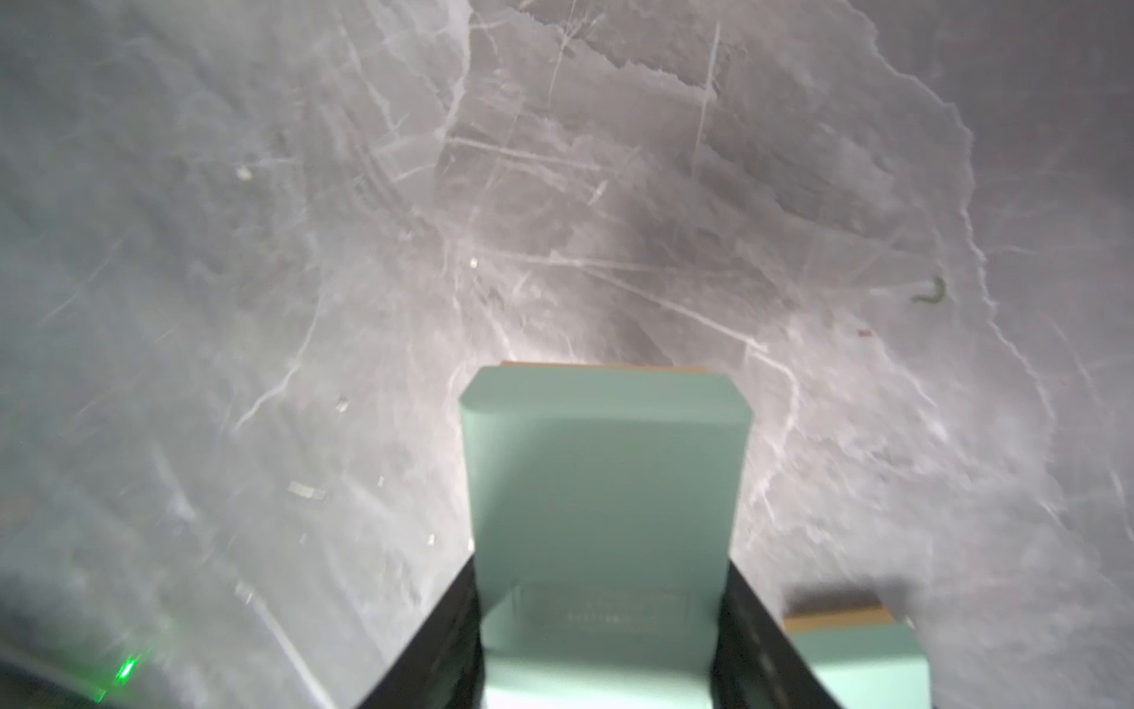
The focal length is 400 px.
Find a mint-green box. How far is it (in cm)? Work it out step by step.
Location: (603, 466)
Edges: (472, 536), (732, 536)
Span in the image = 732 − 472 = 260 px
True span ≈ 5.0 cm
Depth = focal length × true span / span in the image = 400 × 5.0 / 260 = 7.7 cm
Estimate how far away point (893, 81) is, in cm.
14.8
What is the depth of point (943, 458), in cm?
17.3
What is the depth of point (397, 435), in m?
0.196
